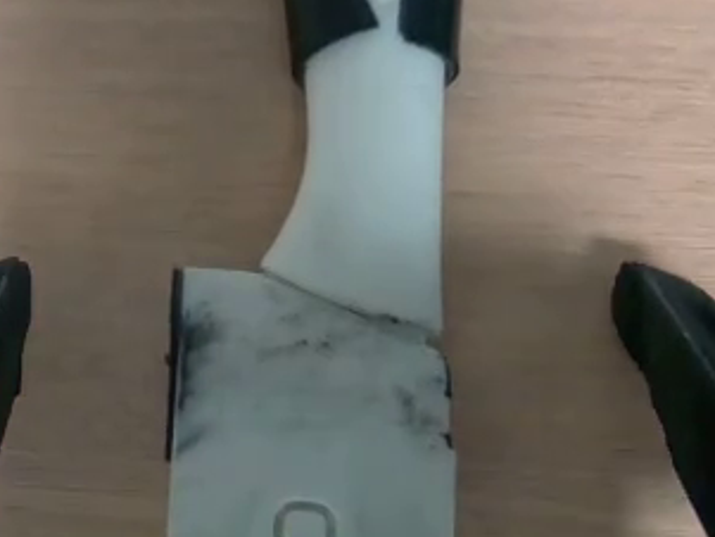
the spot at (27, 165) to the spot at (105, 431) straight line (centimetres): 5.6
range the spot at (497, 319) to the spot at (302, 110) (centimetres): 5.5
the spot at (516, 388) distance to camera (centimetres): 14.7
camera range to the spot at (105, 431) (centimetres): 14.2
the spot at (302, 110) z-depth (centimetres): 15.5
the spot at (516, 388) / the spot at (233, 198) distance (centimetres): 6.5
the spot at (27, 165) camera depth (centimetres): 15.0
